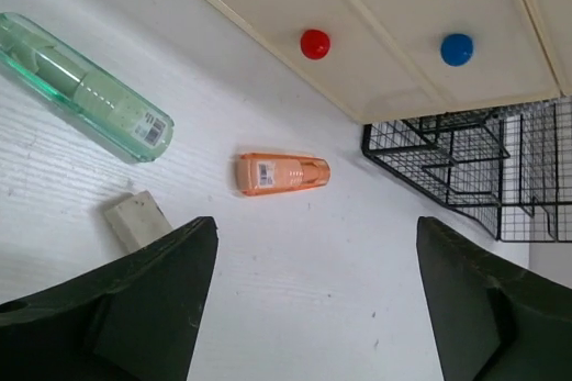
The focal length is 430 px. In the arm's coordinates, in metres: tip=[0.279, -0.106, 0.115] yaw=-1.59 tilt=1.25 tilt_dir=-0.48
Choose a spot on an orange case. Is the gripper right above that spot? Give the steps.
Orange case: at (282, 174)
Going straight down, the gripper lands at: (142, 229)
Error right in the image ≈ 0.087 m
Error up in the image ≈ 0.036 m
Image right, in the arm's axes = (cos(yaw), sin(yaw)) = (cos(-1.59), sin(-1.59)) = (-0.019, -1.000)
Image up, in the arm's axes = (-sin(yaw), cos(yaw)) = (1.000, -0.019)
Move = error right × image right + error up × image up = 0.087 × (-0.019, -1.000) + 0.036 × (1.000, -0.019) = (0.034, -0.088) m
New position = tip + move = (0.279, -0.106) + (0.034, -0.088) = (0.313, -0.194) m
Distance to move = √(0.034² + (-0.088)²) = 0.094 m
Lined up (within 0.02 m)? 0.094 ≥ 0.02, so no
